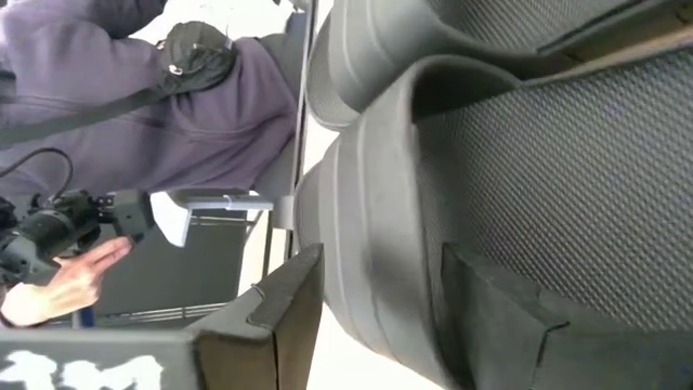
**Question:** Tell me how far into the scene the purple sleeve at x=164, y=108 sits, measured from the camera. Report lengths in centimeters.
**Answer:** 65 centimeters.

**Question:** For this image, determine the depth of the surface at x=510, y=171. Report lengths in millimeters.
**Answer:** 108 millimeters.

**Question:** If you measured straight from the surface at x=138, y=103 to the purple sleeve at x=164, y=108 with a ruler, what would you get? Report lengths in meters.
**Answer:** 0.05 meters.

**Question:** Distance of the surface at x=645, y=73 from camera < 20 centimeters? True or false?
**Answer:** True.

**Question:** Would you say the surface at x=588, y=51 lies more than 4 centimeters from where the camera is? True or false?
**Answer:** True.

